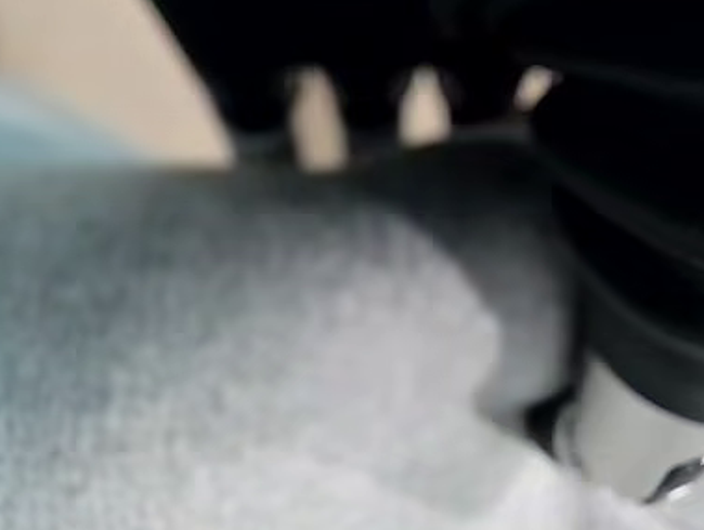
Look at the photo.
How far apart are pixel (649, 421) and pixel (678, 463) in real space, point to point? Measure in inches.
0.5in
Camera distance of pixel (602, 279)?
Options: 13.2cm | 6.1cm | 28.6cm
6.1cm
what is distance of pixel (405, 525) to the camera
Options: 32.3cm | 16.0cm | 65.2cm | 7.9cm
7.9cm
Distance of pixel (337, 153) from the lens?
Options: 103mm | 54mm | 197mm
103mm
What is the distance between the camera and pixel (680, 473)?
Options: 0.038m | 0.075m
0.075m
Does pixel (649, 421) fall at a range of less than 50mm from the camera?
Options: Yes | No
No
